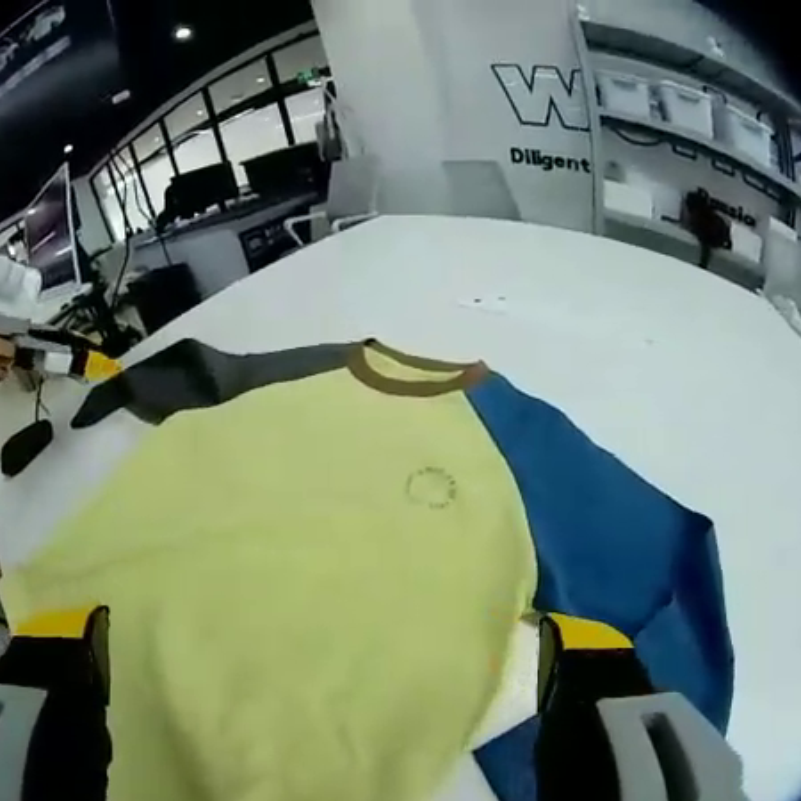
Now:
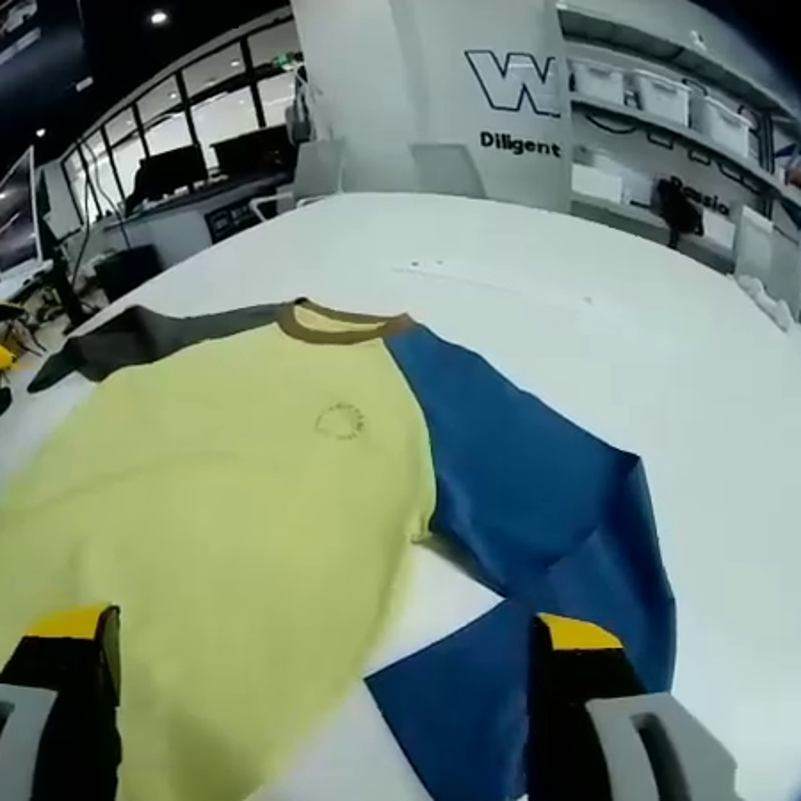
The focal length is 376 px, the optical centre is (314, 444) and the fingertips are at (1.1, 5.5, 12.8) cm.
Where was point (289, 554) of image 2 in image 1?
[391, 635]
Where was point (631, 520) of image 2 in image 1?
[702, 584]
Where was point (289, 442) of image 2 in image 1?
[379, 509]
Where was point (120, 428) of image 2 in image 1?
[184, 480]
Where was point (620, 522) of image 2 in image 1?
[692, 586]
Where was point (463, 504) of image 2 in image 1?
[562, 580]
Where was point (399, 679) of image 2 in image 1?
[505, 750]
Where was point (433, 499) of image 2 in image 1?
[535, 576]
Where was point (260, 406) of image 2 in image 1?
[343, 466]
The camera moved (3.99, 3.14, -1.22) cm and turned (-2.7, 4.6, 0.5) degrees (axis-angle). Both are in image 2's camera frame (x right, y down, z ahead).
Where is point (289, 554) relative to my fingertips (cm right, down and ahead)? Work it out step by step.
Match in image 1: (391, 635)
Lens distortion: too large to triangulate
Estimated depth: about 18.9 cm
Right of the camera: about -1.3 cm
Down from the camera: about 5.7 cm
Offset = (right, down, depth) - fingertips = (-1.3, 5.7, 18.9) - (1.1, 5.5, 12.8) = (-2.4, 0.2, 6.1) cm
Between the fingers? no
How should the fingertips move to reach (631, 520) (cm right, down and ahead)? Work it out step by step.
Match in image 1: (702, 584)
Lens distortion: too large to triangulate
Estimated depth: about 14.2 cm
Right of the camera: about 16.5 cm
Down from the camera: about 4.0 cm
Offset = (right, down, depth) - fingertips = (16.5, 4.0, 14.2) - (1.1, 5.5, 12.8) = (15.4, -1.5, 1.4) cm
Between the fingers? no
